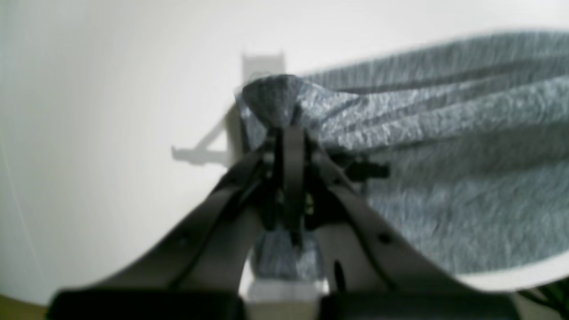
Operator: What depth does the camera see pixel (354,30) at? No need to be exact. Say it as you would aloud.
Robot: Seven inches
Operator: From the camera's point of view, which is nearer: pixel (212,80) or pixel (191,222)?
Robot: Pixel (191,222)
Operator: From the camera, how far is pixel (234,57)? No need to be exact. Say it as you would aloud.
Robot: Eight inches
